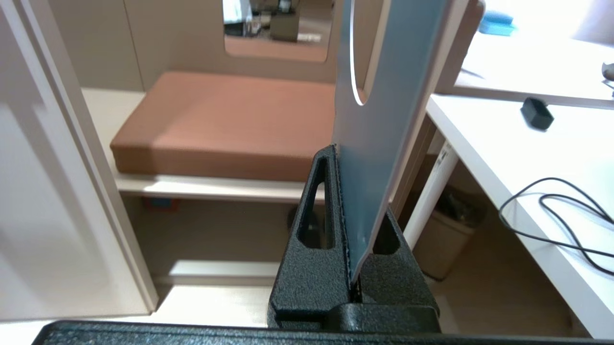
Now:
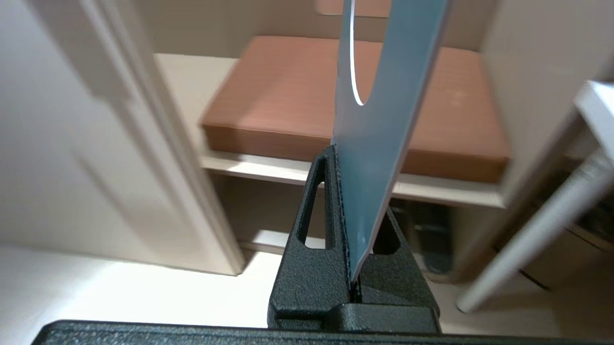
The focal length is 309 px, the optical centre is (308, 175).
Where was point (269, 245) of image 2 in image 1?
[191, 275]
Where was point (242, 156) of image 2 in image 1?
[159, 176]
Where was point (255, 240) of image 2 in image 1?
[172, 272]
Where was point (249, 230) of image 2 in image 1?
[165, 262]
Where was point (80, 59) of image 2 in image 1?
out of view
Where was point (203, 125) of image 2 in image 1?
[113, 147]
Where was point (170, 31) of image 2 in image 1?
[71, 64]
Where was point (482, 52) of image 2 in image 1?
[365, 90]
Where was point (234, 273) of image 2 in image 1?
[147, 311]
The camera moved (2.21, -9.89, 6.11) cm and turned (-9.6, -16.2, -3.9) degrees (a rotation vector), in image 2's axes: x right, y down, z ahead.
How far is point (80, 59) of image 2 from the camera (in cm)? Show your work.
Same point in image 1: out of view, so can't triangulate
Estimated depth ≈ 44.8 cm
